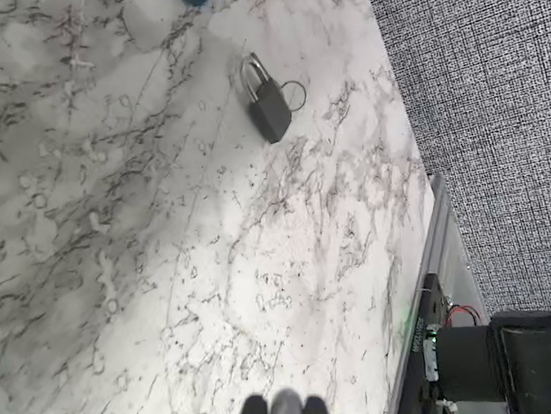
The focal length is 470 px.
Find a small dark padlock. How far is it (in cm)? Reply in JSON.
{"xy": [270, 113], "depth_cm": 30.2}
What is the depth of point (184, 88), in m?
0.248
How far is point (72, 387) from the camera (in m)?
0.163
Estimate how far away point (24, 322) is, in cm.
15.4
